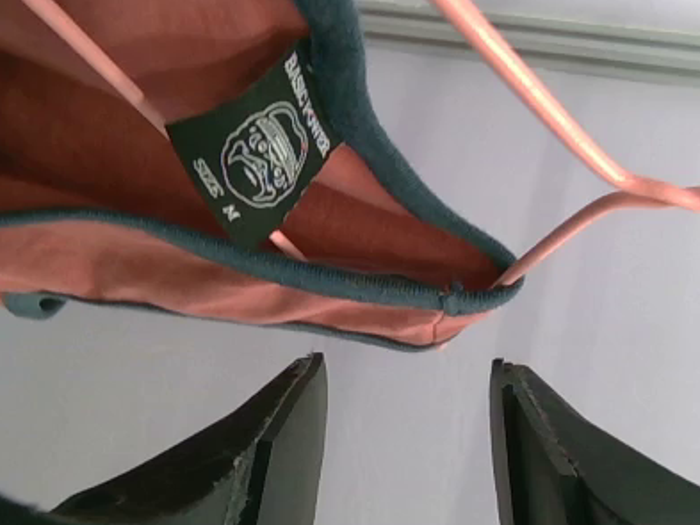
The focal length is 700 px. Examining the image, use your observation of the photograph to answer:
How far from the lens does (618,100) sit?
1.868 feet

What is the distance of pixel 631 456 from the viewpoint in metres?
0.085

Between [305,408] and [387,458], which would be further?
[387,458]

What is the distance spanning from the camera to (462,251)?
0.758 ft

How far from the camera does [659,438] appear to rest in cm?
43.0

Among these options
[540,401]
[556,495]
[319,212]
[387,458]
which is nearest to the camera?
[556,495]

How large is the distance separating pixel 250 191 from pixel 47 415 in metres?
0.412

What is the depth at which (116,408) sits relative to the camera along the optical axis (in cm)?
51.9

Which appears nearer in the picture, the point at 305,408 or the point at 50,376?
the point at 305,408

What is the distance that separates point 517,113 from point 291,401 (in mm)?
521

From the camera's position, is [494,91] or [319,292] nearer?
[319,292]

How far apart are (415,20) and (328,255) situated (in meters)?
0.465

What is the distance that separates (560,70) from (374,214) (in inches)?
17.32

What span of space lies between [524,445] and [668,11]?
1.847ft

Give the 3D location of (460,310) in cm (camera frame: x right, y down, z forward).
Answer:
(3.9, 1.7, 24.1)

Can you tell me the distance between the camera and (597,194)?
0.528 meters

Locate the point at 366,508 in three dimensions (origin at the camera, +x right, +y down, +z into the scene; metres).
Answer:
(0.011, 0.160, 0.450)

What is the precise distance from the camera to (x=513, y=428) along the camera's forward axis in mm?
118

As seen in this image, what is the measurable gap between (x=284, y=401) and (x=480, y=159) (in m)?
0.486

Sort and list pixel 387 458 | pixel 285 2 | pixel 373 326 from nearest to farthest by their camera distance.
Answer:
pixel 285 2 → pixel 373 326 → pixel 387 458

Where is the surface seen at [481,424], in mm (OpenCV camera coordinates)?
(89, 109, 461)

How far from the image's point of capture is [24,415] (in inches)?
20.73

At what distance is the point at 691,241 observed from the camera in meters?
0.493
